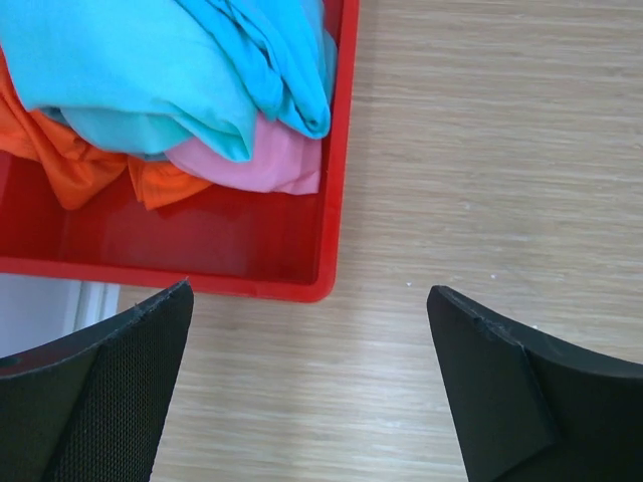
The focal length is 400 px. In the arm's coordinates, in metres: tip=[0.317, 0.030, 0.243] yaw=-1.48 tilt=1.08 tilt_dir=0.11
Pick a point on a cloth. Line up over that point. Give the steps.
Cloth: pixel (137, 77)
Spot straight below the gripper: (325, 311)
Error right in the image ≈ -0.116 m
Error up in the image ≈ 0.141 m
Image right, in the arm's axes = (cos(yaw), sin(yaw)) = (cos(-1.48), sin(-1.48)) = (0.091, -0.996)
Image up, in the arm's axes = (-sin(yaw), cos(yaw)) = (0.996, 0.091)
Move = error right × image right + error up × image up = -0.116 × (0.091, -0.996) + 0.141 × (0.996, 0.091) = (0.130, 0.128) m
Goal = tip + move = (0.317, 0.030) + (0.130, 0.128) = (0.447, 0.158) m
Distance to move = √(0.130² + 0.128²) = 0.182 m
Already lined up (within 0.02 m)? 0.182 ≥ 0.02, so no
